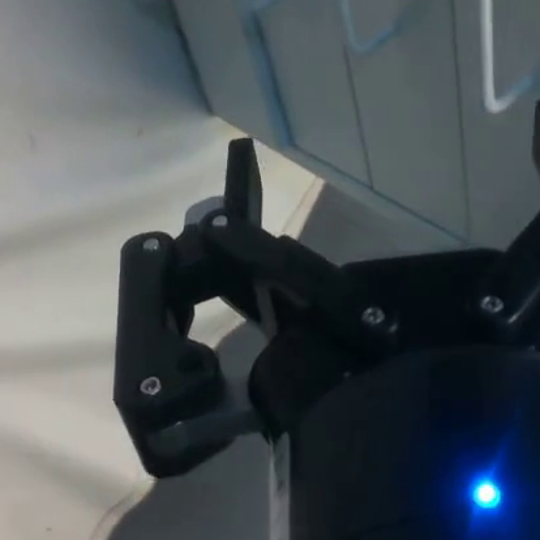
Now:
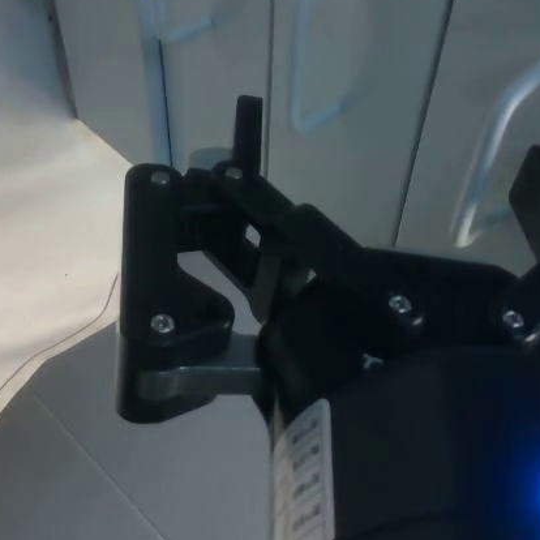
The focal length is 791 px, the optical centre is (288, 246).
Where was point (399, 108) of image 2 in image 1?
[438, 17]
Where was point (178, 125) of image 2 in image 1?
[285, 96]
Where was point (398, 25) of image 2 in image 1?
out of view
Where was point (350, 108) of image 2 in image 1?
[402, 31]
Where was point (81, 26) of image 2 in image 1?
[198, 28]
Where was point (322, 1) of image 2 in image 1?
out of view
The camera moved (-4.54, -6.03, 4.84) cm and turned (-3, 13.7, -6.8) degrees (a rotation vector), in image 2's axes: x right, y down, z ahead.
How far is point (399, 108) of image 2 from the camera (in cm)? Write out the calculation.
In image 1: (438, 17)
Lens distortion: small
Corrected for the turn = (438, 17) rotated by (3, -13.7, 6.8) degrees = (277, -15)
Disparity in y = -15 - 108 = -123 px
Pixels from centre = -15 - 246 = -261 px
Depth = (focal length * move down - pixels from centre * move ahead) / disparity = (791 * (-6.03) - (-261) * 4.84) / (-123) = (-4769.73 - (-1263.24)) / (-123) = -3506.49 / (-123) = 28.5 cm
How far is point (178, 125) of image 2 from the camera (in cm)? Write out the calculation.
In image 1: (285, 96)
Lens distortion: small
Corrected for the turn = (285, 96) rotated by (3, -13.7, 6.8) degrees = (113, 37)
Disparity in y = 37 - 125 = -88 px
Pixels from centre = 37 - 246 = -209 px
Depth = (focal length * move down - pixels from centre * move ahead) / disparity = (791 * (-6.03) - (-209) * 4.84) / (-88) = (-4769.73 - (-1011.56)) / (-88) = -3758.17 / (-88) = 42.7 cm
